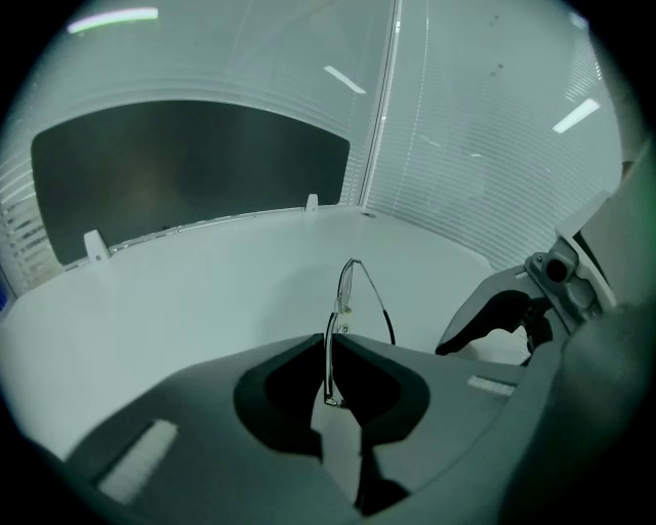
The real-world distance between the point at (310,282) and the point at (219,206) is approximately 26.2 cm.
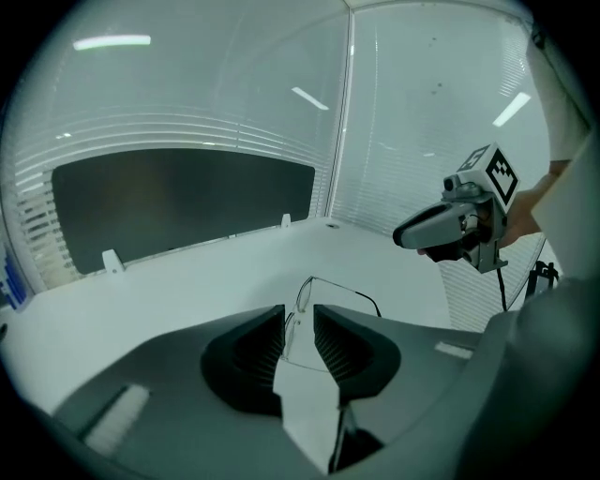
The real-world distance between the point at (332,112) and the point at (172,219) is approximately 82.0 cm.
